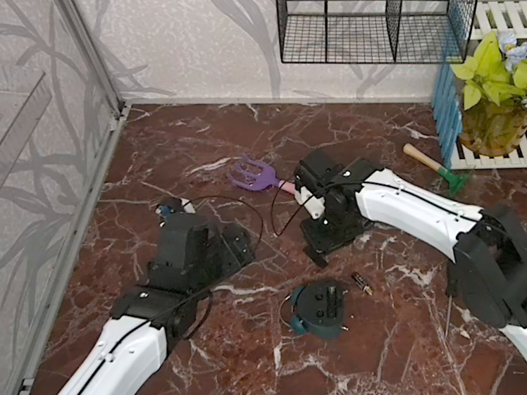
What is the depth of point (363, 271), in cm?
95.9
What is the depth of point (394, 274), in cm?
95.3
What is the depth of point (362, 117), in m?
1.21
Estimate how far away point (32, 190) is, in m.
0.96
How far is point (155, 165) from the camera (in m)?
1.12
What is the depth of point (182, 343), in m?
0.88
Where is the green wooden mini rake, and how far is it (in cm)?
(454, 182), 108.8 cm
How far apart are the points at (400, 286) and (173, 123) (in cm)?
63.5
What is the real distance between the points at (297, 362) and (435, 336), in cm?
23.5
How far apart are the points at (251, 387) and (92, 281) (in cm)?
36.0
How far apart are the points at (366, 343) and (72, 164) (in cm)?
71.7
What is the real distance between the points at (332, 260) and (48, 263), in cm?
55.3
